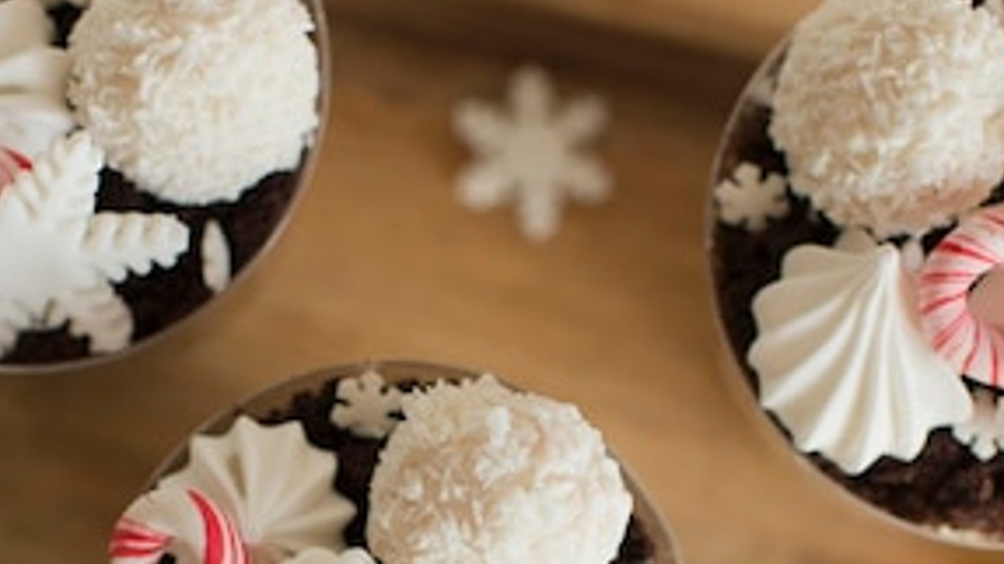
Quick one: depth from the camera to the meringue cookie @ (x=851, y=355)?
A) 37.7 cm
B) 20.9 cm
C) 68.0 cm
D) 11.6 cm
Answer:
A) 37.7 cm
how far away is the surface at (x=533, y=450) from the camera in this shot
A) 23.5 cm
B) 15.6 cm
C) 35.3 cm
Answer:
C) 35.3 cm
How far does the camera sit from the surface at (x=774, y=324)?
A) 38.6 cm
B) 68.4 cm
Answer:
A) 38.6 cm
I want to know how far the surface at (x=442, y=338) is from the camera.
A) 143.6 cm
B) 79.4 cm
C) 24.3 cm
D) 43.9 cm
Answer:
D) 43.9 cm
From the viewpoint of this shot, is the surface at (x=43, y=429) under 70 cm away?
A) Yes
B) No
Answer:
A) Yes
